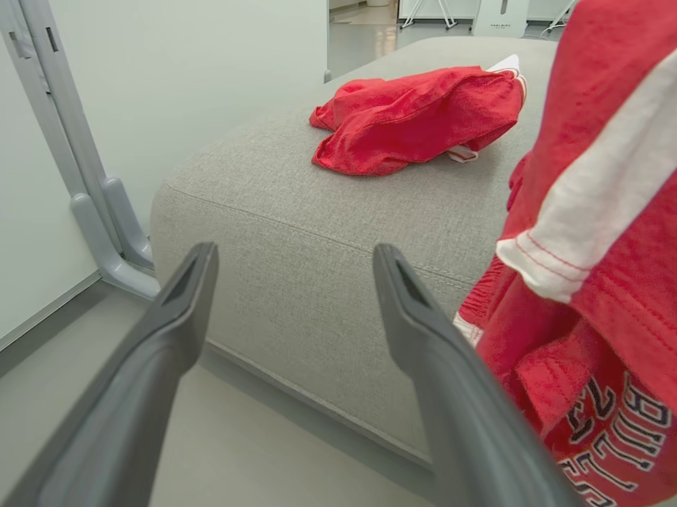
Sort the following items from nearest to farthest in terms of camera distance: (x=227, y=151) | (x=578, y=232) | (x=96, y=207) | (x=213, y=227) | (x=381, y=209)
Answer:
1. (x=578, y=232)
2. (x=381, y=209)
3. (x=213, y=227)
4. (x=227, y=151)
5. (x=96, y=207)

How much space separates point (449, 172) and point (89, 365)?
2.096ft

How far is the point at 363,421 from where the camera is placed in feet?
1.470

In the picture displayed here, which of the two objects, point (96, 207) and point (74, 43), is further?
point (96, 207)

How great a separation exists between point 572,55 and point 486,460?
15.5 centimetres

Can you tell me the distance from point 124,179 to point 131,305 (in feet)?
0.821

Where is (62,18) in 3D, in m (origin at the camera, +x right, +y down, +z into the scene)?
(-0.420, -0.363, 0.515)

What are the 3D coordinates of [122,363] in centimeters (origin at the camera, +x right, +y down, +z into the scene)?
(-3.9, 2.0, 6.5)

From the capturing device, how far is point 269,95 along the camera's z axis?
105.8cm

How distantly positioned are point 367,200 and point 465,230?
94 mm

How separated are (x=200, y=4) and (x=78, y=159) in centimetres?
42.1

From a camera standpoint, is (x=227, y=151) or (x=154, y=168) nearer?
(x=227, y=151)

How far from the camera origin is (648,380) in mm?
146

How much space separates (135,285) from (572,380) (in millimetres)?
685

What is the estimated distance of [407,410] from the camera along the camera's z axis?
1.282 feet

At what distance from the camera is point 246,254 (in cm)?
40.7

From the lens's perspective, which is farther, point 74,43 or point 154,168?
point 154,168

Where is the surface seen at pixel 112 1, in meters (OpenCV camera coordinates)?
(-0.377, -0.427, 0.577)

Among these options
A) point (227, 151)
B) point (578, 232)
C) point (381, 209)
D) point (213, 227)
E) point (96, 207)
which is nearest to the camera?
point (578, 232)

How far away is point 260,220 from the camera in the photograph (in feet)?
1.319

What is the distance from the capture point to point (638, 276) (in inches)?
5.84

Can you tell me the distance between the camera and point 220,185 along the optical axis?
43.7cm

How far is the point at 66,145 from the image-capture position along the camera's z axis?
0.582 meters
